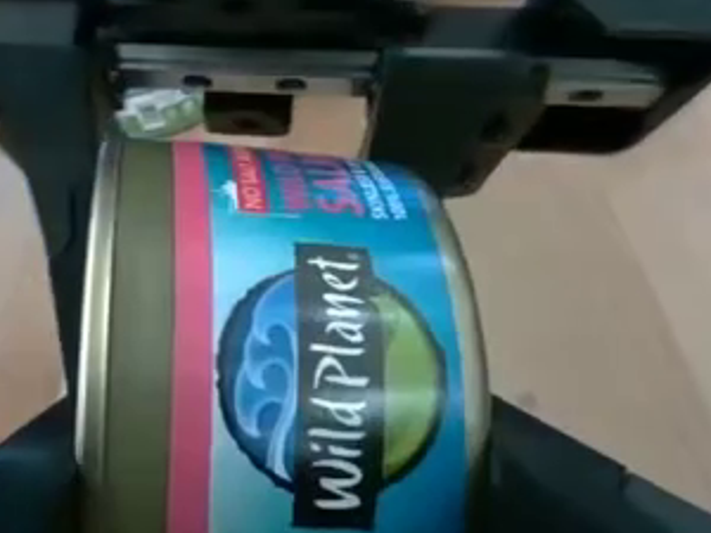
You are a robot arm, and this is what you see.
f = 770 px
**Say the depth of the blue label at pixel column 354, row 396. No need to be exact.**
82 mm

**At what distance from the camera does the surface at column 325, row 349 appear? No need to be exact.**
83 mm

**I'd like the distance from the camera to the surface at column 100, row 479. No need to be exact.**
72 mm

